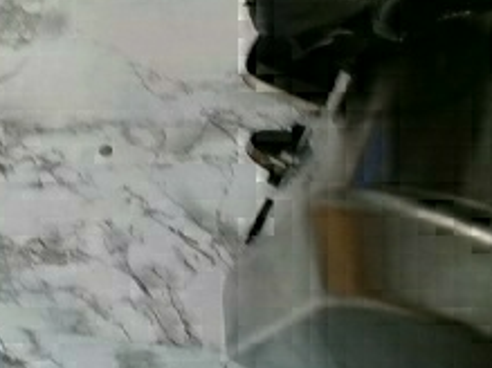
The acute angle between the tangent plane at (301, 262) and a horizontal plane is 85 deg.
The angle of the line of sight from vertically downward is 20 deg.
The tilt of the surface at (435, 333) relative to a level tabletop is 86 deg.
